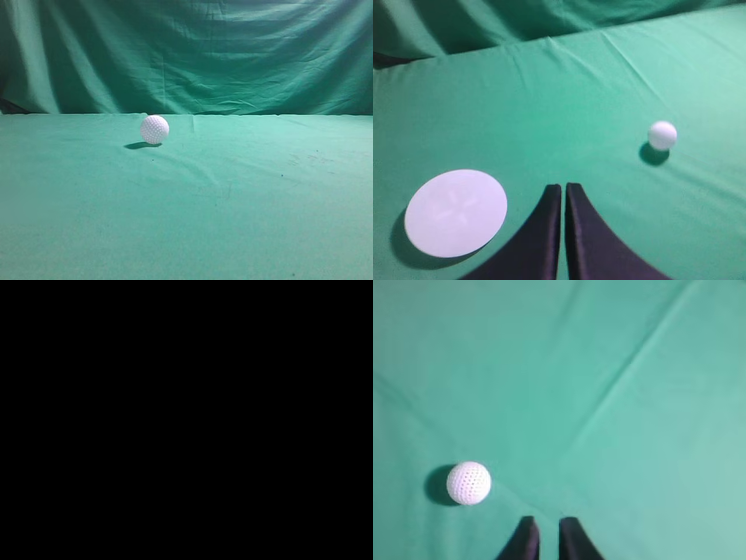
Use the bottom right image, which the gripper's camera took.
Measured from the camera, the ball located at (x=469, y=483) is 31.8 centimeters away.
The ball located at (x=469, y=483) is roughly 4.1 centimeters across.
